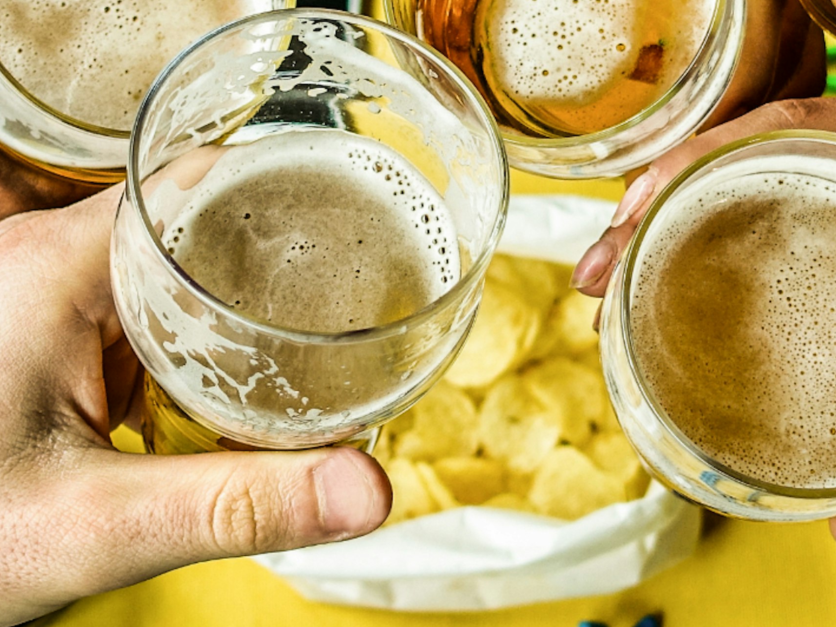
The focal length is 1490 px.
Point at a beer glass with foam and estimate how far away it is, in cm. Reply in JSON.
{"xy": [301, 231], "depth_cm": 36.4}
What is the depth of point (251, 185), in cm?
36.8
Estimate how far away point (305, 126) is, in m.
0.37
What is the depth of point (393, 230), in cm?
36.9
